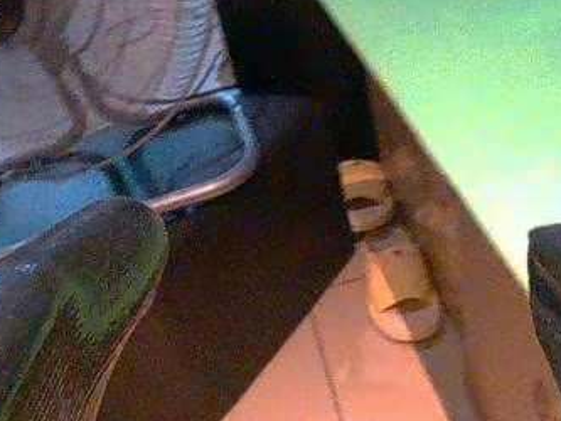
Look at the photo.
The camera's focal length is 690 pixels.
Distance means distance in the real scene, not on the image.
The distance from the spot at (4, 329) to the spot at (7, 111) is seventy-five centimetres.
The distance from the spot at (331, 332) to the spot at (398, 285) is twelve centimetres.
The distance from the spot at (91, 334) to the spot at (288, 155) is seventy-seven centimetres.
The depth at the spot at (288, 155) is eighty-five centimetres.
